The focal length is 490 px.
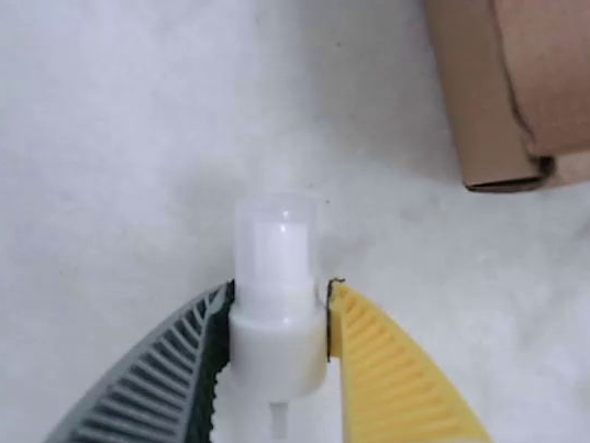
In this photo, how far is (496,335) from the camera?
13.6cm

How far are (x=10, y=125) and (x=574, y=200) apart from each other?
163mm

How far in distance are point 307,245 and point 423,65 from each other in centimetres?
6.3

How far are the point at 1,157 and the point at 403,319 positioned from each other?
12.9 centimetres

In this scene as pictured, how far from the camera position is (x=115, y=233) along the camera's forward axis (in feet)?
0.479

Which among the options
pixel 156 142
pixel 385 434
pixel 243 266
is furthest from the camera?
pixel 156 142

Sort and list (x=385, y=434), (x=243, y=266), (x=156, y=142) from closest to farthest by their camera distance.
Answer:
(x=385, y=434) → (x=243, y=266) → (x=156, y=142)

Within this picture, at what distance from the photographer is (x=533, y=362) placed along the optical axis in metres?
0.135

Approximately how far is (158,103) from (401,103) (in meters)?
0.070

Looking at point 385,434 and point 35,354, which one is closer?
point 385,434

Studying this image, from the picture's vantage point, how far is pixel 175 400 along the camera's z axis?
3.52 inches

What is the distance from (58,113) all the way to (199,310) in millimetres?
78

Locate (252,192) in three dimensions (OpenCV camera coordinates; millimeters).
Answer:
(-12, -8, 143)

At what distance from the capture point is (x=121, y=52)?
0.146 metres

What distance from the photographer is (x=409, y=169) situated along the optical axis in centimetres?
13.8

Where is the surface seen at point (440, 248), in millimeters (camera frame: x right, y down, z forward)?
(40, 8, 137)

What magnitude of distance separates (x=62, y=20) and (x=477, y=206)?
0.133m

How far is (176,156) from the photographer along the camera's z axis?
0.474ft

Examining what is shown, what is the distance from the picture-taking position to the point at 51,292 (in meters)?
0.148

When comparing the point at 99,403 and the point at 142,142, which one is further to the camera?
the point at 142,142

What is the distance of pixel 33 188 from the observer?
149 millimetres

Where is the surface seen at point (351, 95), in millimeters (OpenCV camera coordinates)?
(16, -36, 140)

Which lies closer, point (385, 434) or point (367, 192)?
point (385, 434)
